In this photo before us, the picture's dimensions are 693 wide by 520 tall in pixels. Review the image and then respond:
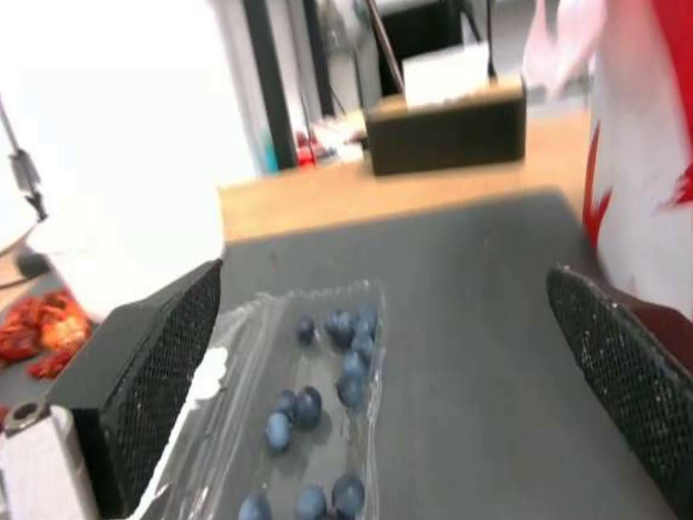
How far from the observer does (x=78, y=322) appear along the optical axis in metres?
0.431

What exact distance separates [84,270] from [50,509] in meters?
0.458

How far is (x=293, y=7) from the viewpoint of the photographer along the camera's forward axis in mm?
1152

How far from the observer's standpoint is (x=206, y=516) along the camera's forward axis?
25.3 cm

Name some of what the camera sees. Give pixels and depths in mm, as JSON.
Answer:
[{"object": "container", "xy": [301, 400], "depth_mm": 293}]

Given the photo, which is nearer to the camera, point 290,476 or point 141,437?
point 141,437

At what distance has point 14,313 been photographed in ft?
1.580

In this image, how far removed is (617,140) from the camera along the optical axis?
0.233 metres

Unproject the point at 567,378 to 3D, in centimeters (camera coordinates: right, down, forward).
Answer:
(15.4, 6.2, 27.2)

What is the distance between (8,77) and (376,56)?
180.1cm

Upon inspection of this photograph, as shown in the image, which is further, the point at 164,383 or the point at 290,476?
the point at 290,476

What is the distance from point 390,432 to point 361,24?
6.596 ft

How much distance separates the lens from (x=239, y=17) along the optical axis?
0.898m

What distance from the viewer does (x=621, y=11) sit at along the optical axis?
20.7cm

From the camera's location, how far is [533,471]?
0.753 ft

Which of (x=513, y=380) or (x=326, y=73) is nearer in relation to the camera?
(x=513, y=380)

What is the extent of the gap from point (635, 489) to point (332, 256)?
0.329 meters

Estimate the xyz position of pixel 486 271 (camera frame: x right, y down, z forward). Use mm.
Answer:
(139, 8, 388)
